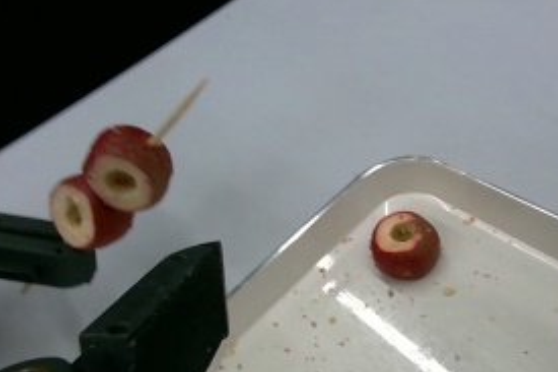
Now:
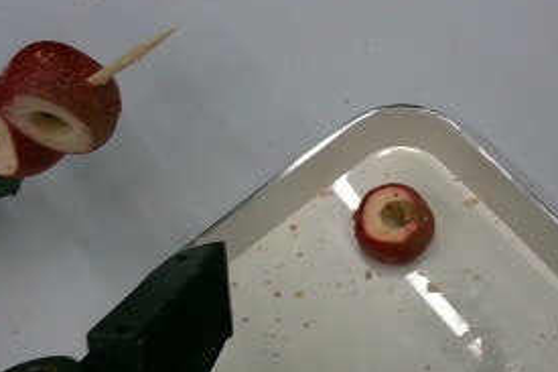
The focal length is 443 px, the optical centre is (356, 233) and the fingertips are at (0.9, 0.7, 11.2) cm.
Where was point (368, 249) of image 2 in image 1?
[386, 269]
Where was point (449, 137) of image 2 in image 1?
[440, 174]
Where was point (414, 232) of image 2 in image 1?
[421, 241]
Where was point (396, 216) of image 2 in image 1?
[404, 234]
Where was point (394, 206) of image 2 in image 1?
[401, 227]
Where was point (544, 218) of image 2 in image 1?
[538, 215]
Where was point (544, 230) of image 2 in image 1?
[541, 226]
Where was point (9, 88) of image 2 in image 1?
[92, 154]
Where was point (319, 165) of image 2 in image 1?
[336, 217]
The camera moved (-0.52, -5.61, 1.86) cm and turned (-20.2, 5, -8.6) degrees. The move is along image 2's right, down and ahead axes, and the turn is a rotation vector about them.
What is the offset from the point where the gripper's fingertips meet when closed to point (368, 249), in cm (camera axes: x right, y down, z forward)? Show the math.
In image 1: (386, 269)
Lens distortion: small
Without the rotation = (386, 269) rotated by (20.2, -5, 8.6) degrees = (354, 112)
Disparity in y = 112 - 249 = -137 px
Pixels from centre = 112 - 233 = -121 px
Depth = (focal length · move down - pixels from centre · move ahead) / disparity = (443 · (-5.61) - (-121) · 1.86) / (-137) = (-2485.23 - (-225.06)) / (-137) = -2260.17 / (-137) = 16.5 cm
Right of the camera = (x - centre x) · depth / focal length = (368 - 356) · 16.5 / 443 = 0.4 cm
Down from the camera = (y - centre y) · depth / focal length = (249 - 233) · 16.5 / 443 = 0.6 cm
From the fingertips = (right, down, depth) - fingertips = (0.4, 0.6, 16.5) - (0.9, 0.7, 11.2) = (-0.5, -0.1, 5.3) cm
Would closing now pinch that exact spot? no
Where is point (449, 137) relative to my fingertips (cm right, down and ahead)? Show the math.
In image 1: (440, 174)
Lens distortion: small
Without the rotation = (440, 174) rotated by (20.2, -5, 8.6) degrees = (429, 15)
Disparity in y = 15 - 137 = -122 px
Pixels from centre = 15 - 233 = -218 px
Depth = (focal length · move down - pixels from centre · move ahead) / disparity = (443 · (-5.61) - (-218) · 1.86) / (-122) = (-2485.23 - (-405.48)) / (-122) = -2079.75 / (-122) = 17.0 cm
Right of the camera = (x - centre x) · depth / focal length = (449 - 356) · 17.0 / 443 = 3.6 cm
Down from the camera = (y - centre y) · depth / focal length = (137 - 233) · 17.0 / 443 = -3.7 cm
From the fingertips = (right, down, depth) - fingertips = (3.6, -3.7, 17.0) - (0.9, 0.7, 11.2) = (2.7, -4.4, 5.8) cm
Would closing now pinch that exact spot? no
